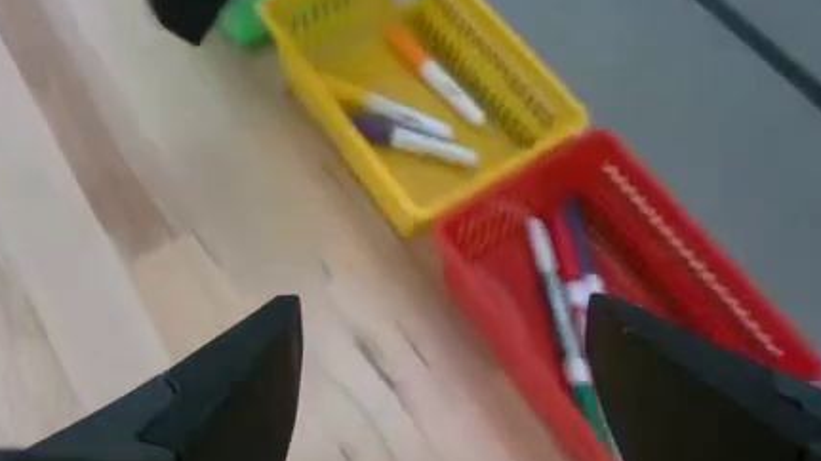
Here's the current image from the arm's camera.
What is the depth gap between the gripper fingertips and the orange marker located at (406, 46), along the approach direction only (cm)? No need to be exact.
30

